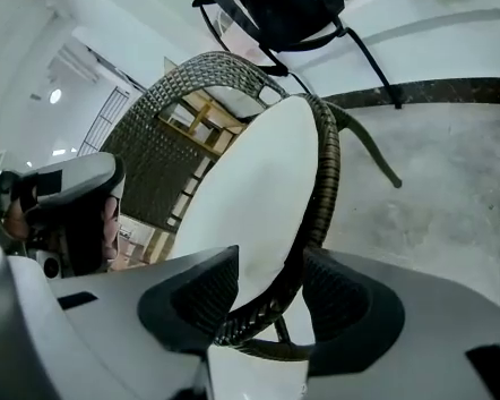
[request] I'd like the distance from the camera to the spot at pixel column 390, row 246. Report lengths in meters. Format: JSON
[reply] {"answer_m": 0.363}
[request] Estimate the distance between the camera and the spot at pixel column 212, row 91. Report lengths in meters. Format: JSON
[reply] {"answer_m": 1.240}
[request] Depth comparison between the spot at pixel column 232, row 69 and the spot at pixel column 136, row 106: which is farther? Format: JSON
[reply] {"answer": "spot at pixel column 136, row 106"}
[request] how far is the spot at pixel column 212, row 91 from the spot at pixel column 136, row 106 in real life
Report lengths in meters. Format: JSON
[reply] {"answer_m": 1.051}
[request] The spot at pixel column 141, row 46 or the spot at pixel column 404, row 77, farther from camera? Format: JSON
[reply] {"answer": "spot at pixel column 141, row 46"}
